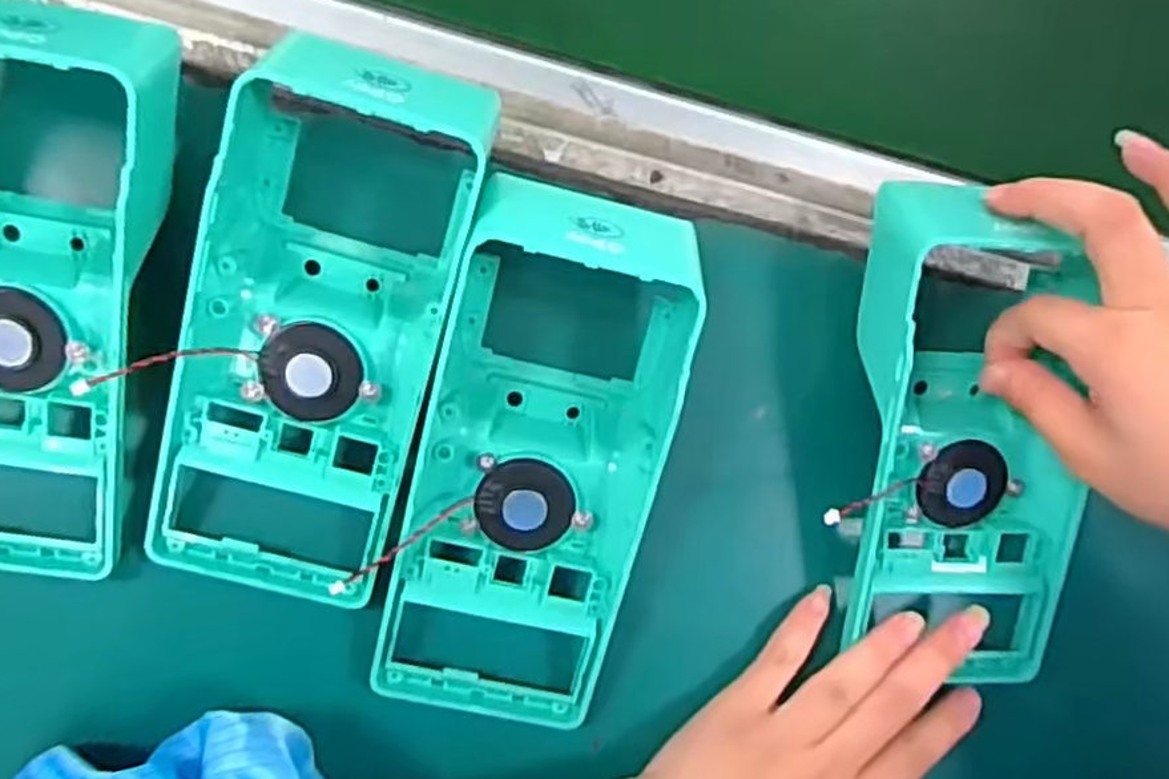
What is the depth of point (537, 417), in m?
0.287
